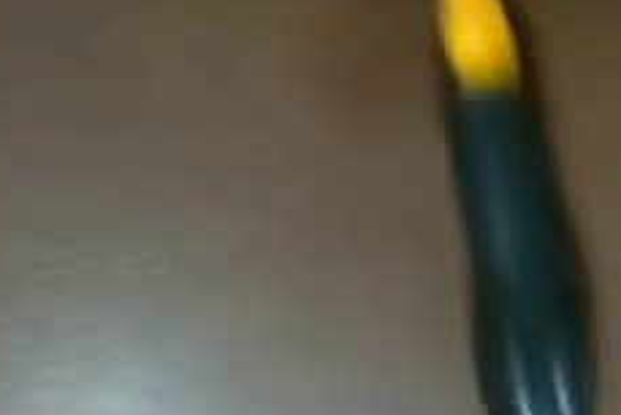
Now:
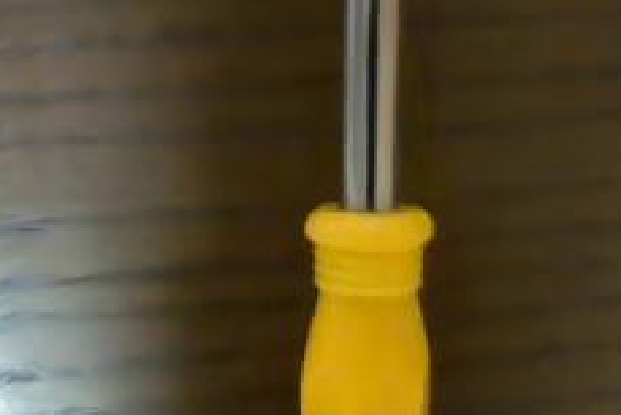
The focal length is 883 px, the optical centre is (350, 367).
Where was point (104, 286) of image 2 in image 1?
[340, 25]
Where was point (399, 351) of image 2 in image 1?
[494, 14]
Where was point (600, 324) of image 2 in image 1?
[605, 3]
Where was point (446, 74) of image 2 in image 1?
out of view
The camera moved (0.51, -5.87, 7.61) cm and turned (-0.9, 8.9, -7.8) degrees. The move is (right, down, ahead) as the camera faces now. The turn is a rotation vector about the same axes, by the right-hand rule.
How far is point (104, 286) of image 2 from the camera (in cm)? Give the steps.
Same point in image 1: (340, 25)
Lens distortion: small
Corrected for the turn = (340, 25) rotated by (0.9, -8.9, 7.8) degrees = (250, -2)
Shift in y = -2 - 286 = -288 px
Pixels from centre = -2 - 367 = -369 px
Depth = (focal length * move down - pixels from centre * move ahead) / shift = (883 * (-5.87) - (-369) * 7.61) / (-288) = (-5183.21 - (-2808.09)) / (-288) = -2375.12 / (-288) = 8.2 cm
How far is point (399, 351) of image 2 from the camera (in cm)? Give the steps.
Same point in image 1: (494, 14)
Lens distortion: small
Corrected for the turn = (494, 14) rotated by (0.9, -8.9, 7.8) degrees = (403, 17)
Shift in y = 17 - 351 = -334 px
Pixels from centre = 17 - 367 = -350 px
Depth = (focal length * move down - pixels from centre * move ahead) / shift = (883 * (-5.87) - (-350) * 7.61) / (-334) = (-5183.21 - (-2663.5)) / (-334) = -2519.71 / (-334) = 7.5 cm
